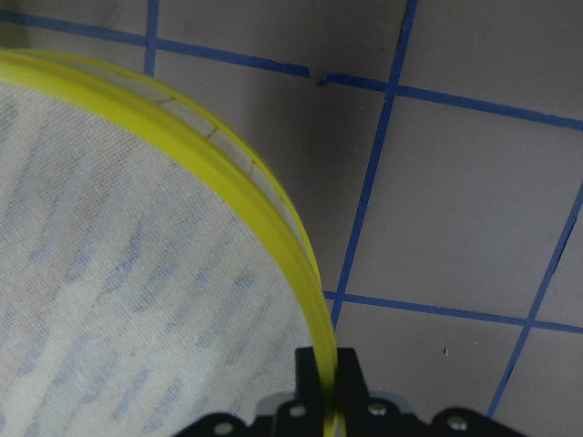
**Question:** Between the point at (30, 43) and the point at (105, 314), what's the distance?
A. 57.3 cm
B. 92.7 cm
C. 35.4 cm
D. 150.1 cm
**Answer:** C

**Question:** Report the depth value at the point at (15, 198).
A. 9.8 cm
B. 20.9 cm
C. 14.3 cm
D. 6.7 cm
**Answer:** C

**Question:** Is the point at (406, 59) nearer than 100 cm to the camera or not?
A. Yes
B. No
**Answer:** A

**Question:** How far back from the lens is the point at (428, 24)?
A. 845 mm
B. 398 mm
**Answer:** B

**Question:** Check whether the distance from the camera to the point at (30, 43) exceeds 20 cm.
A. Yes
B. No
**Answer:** A

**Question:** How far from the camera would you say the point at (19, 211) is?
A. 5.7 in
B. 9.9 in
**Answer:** A

